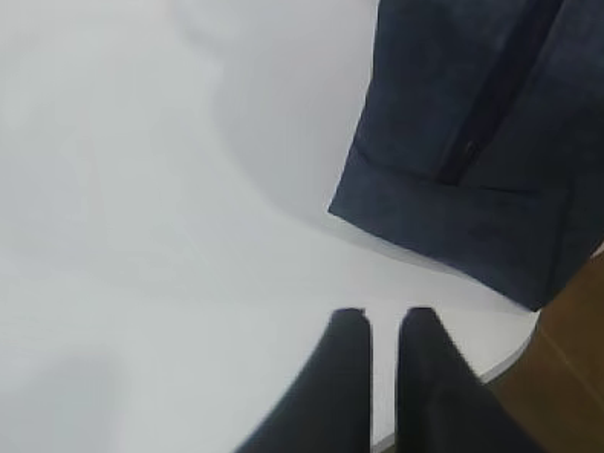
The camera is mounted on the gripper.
I need to know which is nearer the camera, the spot at column 150, row 305 or the spot at column 551, row 334. Answer in JSON.
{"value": "spot at column 150, row 305"}

Less than 400mm between the lens and the spot at column 428, row 26? Answer in JSON.
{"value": true}

Find the depth of the spot at column 480, row 241. Give it in mm. Answer in JSON.
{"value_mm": 279}

Tell me the distance from the viewpoint to the spot at column 126, row 274. Give it in mm. Answer in JSON.
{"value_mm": 344}

quick check: the spot at column 188, row 17 or the spot at column 595, row 78 closer to cam? Answer in JSON.
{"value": "spot at column 595, row 78"}

